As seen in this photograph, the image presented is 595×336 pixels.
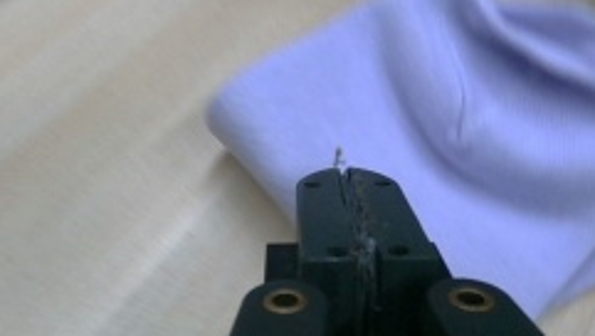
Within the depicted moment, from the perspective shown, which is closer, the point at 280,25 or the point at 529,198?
the point at 529,198

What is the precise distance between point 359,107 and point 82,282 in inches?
3.02

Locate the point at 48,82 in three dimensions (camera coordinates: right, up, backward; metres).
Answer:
(-0.068, 0.023, -0.146)

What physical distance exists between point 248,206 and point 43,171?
5.1cm

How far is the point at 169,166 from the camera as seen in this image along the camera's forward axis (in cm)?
13.9

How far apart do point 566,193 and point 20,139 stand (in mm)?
134

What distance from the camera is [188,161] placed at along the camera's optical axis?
0.460 feet

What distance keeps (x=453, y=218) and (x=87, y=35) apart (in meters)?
0.114

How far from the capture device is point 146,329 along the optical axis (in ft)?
0.386

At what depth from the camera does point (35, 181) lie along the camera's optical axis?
131mm

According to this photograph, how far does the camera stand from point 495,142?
12.4cm

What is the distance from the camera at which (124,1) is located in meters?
0.165

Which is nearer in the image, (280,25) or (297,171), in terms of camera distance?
(297,171)

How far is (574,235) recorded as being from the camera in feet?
0.413

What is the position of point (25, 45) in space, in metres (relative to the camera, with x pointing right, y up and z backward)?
(-0.076, 0.034, -0.151)

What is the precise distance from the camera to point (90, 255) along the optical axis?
12.4 centimetres

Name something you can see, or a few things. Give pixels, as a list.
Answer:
- cloth (482, 112)
